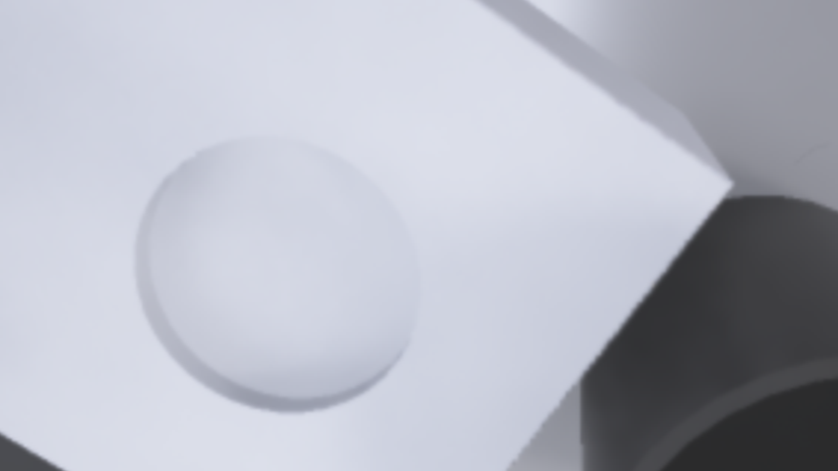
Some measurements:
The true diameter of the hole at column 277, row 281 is 46 millimetres.
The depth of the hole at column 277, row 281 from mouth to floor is 6 millimetres.
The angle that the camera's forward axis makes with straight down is 17 degrees.
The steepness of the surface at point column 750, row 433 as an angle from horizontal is 0 degrees.
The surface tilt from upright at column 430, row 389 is 90 degrees.
